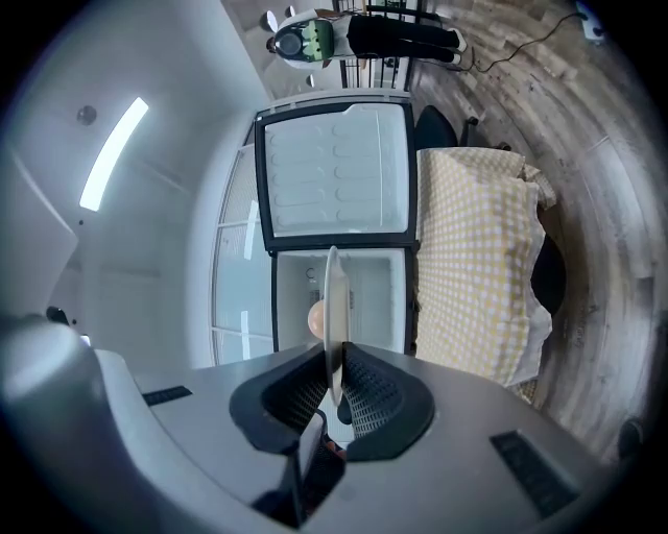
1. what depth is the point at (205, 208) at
From where the picture was taken, the point at (205, 208) is about 1.55 m away.
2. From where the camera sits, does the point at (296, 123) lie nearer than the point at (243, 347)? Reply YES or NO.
YES
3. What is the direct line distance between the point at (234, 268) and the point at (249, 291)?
Measured in 3D, the distance from the point at (234, 268) to the point at (249, 291) is 0.30 m.
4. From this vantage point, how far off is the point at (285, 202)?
The depth of the point at (285, 202) is 0.43 m.
